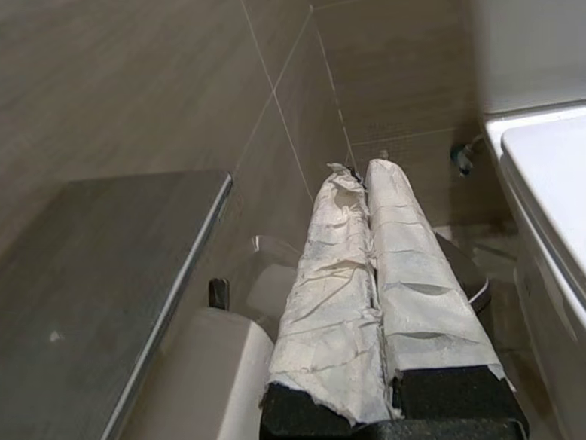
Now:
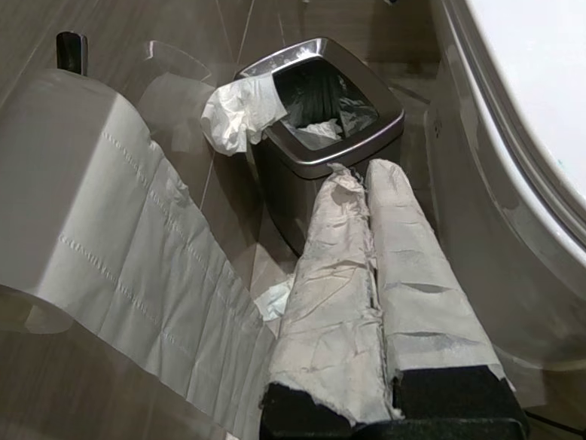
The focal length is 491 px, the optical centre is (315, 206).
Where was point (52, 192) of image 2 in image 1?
[211, 406]
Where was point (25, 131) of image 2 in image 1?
[190, 358]
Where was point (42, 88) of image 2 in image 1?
[200, 323]
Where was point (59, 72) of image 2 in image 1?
[211, 310]
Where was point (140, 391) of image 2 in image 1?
out of view
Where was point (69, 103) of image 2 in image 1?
[219, 333]
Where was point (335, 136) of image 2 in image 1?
hidden
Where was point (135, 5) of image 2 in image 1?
[250, 225]
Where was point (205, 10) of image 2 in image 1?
[302, 211]
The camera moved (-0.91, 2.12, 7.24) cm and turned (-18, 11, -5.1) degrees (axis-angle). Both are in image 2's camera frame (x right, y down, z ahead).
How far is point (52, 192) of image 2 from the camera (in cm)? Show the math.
In image 1: (211, 406)
Lens distortion: small
Without the rotation = (211, 406) rotated by (18, -11, 5.1) degrees = (107, 234)
Shift in x = 107 − 52 = 55 px
Pixels from centre = 107 − 315 = -208 px
Depth = (focal length × move right − pixels from centre × move ahead) ÷ shift = (491 × (-0.91) − (-208) × 7.24) ÷ 55 = (-446.81 − (-1505.92)) ÷ 55 = 1059.11 ÷ 55 = 19.3 cm
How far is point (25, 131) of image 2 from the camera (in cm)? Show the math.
In image 1: (190, 358)
Lens distortion: small
Without the rotation = (190, 358) rotated by (18, -11, 5.1) degrees = (84, 188)
Shift in x = 84 − 25 = 59 px
Pixels from centre = 84 − 315 = -231 px
Depth = (focal length × move right − pixels from centre × move ahead) ÷ shift = (491 × (-0.91) − (-231) × 7.24) ÷ 59 = (-446.81 − (-1672.44)) ÷ 59 = 1225.63 ÷ 59 = 20.8 cm
